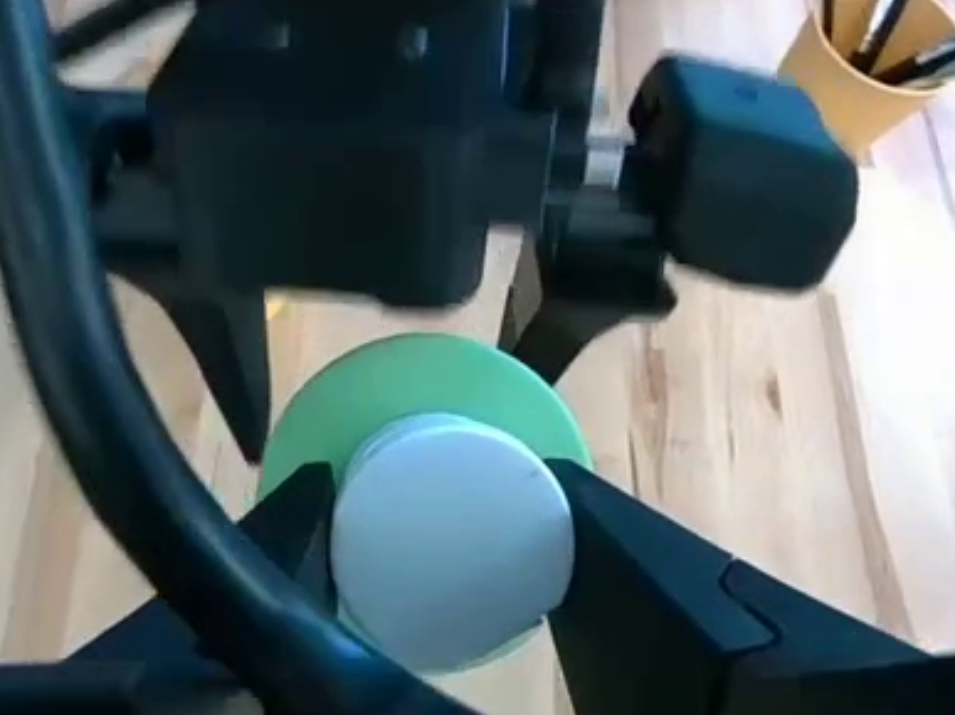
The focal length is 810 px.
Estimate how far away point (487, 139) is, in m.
0.12
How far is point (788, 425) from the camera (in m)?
0.43
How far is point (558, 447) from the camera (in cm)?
11.1
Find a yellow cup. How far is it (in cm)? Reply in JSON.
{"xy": [862, 104], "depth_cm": 40.9}
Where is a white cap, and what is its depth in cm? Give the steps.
Location: (450, 511)
Edge pixels: (452, 415), (452, 669)
Size in the image = 669 - 415 = 254 px
Physical size ≈ 2.9 cm
Depth = focal length × physical size / size in the image = 810 × 2.9 / 254 = 9.2 cm
